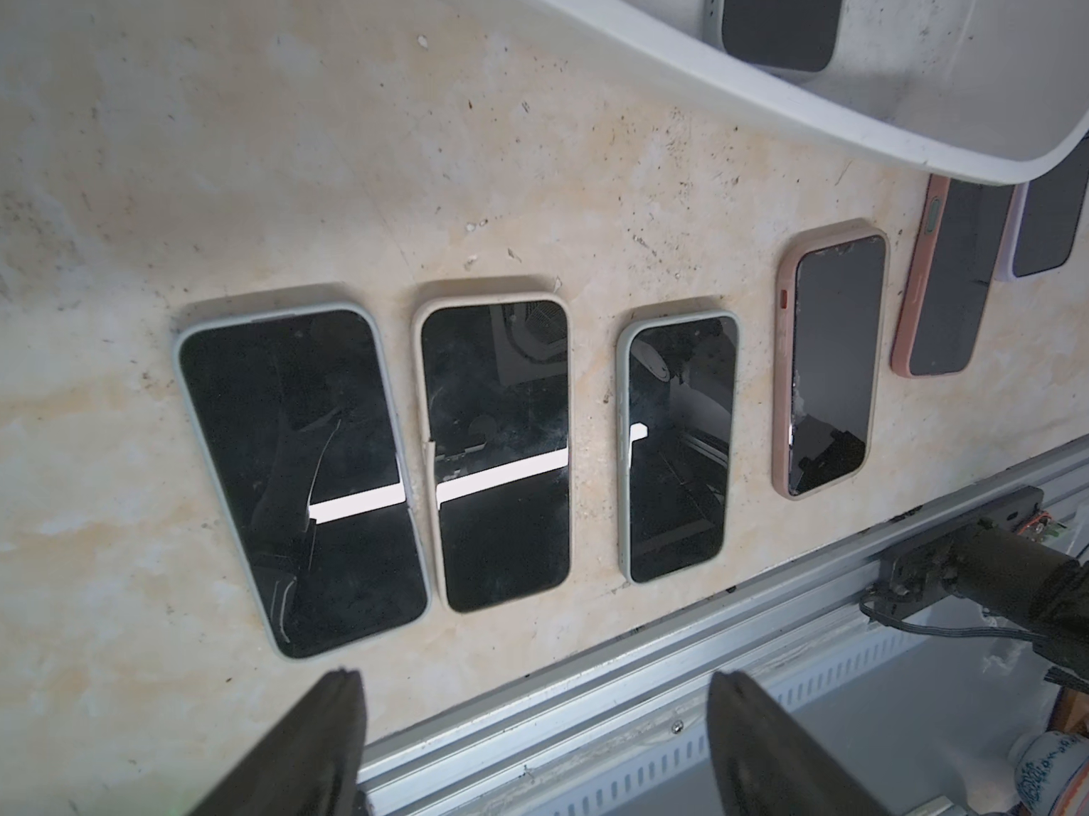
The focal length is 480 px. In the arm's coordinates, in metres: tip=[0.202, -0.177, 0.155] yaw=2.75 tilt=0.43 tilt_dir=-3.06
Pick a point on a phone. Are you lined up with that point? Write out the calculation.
Phone: pixel (829, 293)
Where the gripper would land: (406, 449)
Offset right in the picture ≈ 0.245 m
Offset up in the picture ≈ 0.059 m
Picture right, in the arm's axes = (cos(yaw), sin(yaw)) = (cos(2.75), sin(2.75)) = (-0.924, 0.382)
Picture up, in the arm's axes = (-sin(yaw), cos(yaw)) = (-0.382, -0.924)
Move = offset right * picture right + offset up * picture up = 0.245 * (-0.924, 0.382) + 0.059 * (-0.382, -0.924) = (-0.249, 0.039) m
New position = tip + move = (0.202, -0.177) + (-0.249, 0.039) = (-0.047, -0.138) m
Distance to move = sqrt((-0.249)^2 + 0.039^2) = 0.252 m
Lined up (within 0.02 m)? 0.252 >= 0.02, so no
